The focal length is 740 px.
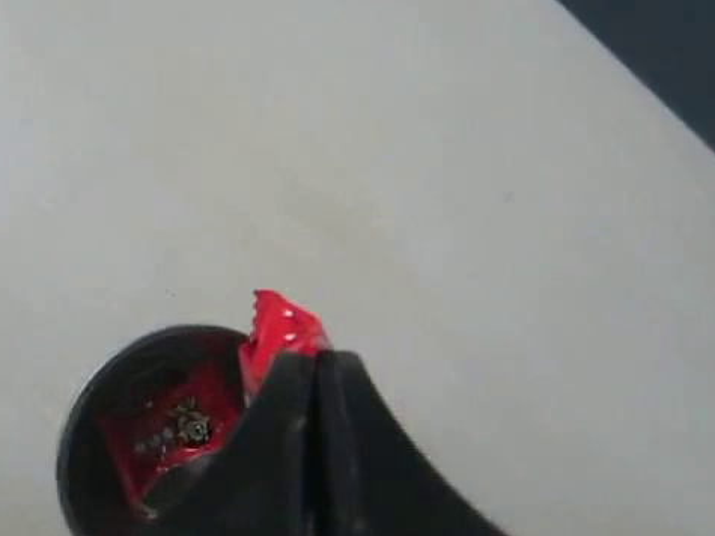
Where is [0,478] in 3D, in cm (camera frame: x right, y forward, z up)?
(-11.8, 24.8, -6.9)

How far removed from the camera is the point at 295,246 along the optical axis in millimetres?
293

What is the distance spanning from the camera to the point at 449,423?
295 mm

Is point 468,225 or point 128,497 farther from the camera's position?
point 468,225

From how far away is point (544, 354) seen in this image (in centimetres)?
31.2

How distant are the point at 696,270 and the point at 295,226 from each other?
183mm

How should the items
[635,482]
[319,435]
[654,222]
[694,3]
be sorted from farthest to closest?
[694,3], [654,222], [635,482], [319,435]

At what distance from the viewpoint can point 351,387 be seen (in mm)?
103

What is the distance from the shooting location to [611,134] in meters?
0.348

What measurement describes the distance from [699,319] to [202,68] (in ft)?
0.787

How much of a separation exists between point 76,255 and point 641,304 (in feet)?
0.770

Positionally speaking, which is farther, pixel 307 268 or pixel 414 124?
pixel 414 124

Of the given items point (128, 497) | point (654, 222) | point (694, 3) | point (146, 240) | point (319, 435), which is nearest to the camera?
point (319, 435)

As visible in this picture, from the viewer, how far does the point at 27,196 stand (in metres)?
0.269

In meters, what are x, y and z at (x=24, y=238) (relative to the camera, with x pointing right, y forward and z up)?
(-0.121, 0.265, 0.011)

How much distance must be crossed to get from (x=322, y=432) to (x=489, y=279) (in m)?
0.228

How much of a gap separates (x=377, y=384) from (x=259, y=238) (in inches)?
2.85

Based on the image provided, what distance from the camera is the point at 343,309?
293 millimetres

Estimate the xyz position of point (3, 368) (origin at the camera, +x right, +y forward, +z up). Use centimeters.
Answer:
(-12.1, 25.4, -3.4)

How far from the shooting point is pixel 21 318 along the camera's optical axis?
259 mm

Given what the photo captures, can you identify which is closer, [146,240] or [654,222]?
[146,240]

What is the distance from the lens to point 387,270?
0.302 metres

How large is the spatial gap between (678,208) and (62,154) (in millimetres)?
269
